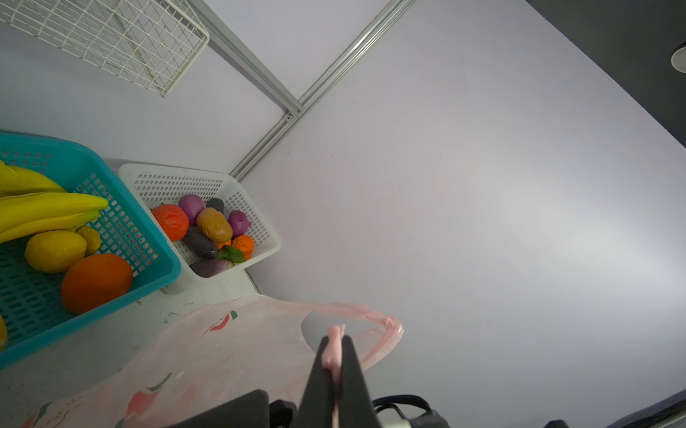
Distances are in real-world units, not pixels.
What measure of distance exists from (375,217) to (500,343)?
406 millimetres

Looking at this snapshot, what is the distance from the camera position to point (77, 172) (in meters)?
0.385

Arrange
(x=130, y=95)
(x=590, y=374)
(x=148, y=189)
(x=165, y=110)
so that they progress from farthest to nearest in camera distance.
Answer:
(x=590, y=374), (x=148, y=189), (x=165, y=110), (x=130, y=95)

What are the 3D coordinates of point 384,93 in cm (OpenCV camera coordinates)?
(11.2, -30.3, 65.9)

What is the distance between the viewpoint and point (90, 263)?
0.333 metres

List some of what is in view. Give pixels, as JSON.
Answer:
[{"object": "pink apple-print bag", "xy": [229, 359]}]

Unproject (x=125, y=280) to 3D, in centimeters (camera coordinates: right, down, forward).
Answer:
(-32.2, 9.2, 35.6)

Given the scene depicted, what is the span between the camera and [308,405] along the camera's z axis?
63 millimetres

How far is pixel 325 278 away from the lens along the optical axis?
2.312 ft

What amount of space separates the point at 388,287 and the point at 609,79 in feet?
2.121

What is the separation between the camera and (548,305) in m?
0.562

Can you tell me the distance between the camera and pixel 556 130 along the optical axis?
555 millimetres

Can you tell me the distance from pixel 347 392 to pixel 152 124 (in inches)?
23.23

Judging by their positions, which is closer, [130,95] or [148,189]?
[130,95]

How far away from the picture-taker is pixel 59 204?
327 millimetres

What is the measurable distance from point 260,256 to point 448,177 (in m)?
0.504

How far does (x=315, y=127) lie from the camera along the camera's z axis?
2.334 ft

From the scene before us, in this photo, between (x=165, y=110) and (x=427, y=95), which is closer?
(x=165, y=110)
